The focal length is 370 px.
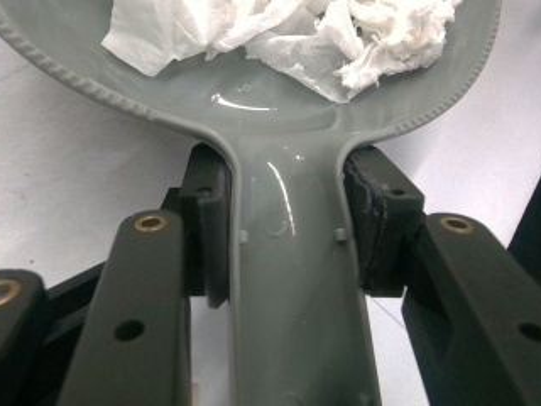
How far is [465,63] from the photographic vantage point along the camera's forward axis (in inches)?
4.96

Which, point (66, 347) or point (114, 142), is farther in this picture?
point (114, 142)

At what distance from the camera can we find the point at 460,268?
0.217 feet

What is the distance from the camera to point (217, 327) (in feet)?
0.40

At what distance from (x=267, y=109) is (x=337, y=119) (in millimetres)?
23

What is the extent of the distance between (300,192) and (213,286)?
0.105 feet

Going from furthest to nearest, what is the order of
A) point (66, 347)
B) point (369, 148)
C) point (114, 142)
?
point (114, 142) → point (369, 148) → point (66, 347)

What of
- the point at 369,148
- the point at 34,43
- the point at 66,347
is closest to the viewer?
the point at 66,347

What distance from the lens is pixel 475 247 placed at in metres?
0.07

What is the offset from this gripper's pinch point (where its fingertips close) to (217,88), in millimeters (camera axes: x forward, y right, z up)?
(10, -18, 32)

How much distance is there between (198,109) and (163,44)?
0.072 ft

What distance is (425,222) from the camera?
80mm

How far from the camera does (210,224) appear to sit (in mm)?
80

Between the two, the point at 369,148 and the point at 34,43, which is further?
the point at 369,148

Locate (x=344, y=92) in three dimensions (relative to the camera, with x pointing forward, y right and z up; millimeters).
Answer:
(126, 25, 38)

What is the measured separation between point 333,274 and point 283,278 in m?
0.01

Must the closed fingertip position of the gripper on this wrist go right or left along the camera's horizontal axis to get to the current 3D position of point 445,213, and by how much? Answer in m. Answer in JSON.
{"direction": "right", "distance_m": 0.038}

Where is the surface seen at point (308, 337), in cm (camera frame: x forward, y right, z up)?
(8.1, 0.8, -3.0)

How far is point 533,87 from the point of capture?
22.7cm

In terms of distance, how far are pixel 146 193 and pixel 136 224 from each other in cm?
5.8

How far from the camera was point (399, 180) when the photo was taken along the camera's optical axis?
8.7 cm

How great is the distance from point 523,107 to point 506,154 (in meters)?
0.04

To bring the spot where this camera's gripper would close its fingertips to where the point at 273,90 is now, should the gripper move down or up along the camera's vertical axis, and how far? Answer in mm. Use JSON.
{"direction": "up", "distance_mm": 33}

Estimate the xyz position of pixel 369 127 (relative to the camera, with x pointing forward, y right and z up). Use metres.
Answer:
(0.110, 0.029, 0.022)

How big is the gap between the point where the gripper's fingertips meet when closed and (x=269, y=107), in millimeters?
29

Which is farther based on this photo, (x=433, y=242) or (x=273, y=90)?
(x=273, y=90)

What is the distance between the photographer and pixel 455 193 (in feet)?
0.58
